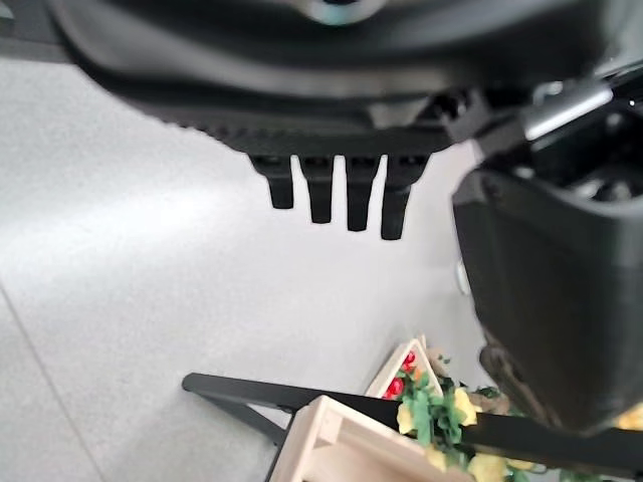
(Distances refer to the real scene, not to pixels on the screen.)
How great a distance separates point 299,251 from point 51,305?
1.825ft

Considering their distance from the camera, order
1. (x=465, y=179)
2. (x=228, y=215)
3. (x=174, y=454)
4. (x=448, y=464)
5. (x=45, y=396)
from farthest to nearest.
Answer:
(x=228, y=215) > (x=174, y=454) > (x=45, y=396) > (x=448, y=464) > (x=465, y=179)

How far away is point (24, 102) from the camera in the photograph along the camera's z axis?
473mm

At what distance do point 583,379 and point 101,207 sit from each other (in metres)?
0.667

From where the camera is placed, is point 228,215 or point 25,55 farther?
point 228,215

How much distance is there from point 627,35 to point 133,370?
0.673 meters

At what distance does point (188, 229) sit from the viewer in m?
0.654

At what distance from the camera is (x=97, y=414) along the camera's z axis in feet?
1.572

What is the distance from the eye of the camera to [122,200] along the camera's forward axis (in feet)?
1.852

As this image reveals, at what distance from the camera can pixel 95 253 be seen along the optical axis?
0.519 metres

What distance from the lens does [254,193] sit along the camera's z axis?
0.810 meters

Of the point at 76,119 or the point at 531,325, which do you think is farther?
the point at 76,119

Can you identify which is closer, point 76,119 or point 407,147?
point 407,147

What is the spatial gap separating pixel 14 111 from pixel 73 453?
0.524 m

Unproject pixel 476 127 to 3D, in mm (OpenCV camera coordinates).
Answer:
(29, -25, 63)

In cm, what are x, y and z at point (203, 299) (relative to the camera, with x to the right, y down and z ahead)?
(-28.2, 10.7, 65.2)

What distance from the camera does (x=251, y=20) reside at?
4.4 cm

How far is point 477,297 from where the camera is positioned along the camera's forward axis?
0.084 metres

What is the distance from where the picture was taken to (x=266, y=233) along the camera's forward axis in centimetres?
82.1

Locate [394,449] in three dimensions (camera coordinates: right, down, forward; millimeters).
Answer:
(58, 199, 303)

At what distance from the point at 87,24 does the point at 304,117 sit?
1.42 inches

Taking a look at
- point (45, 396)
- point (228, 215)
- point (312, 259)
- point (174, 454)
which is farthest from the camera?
point (312, 259)

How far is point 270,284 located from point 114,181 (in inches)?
15.72
